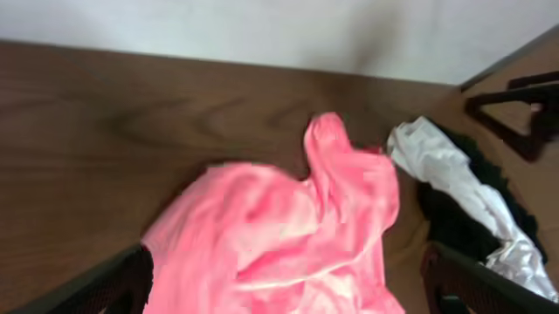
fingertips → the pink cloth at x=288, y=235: 0.26 metres
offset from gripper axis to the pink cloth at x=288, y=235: right: 0.01 metres and down: 0.17 metres
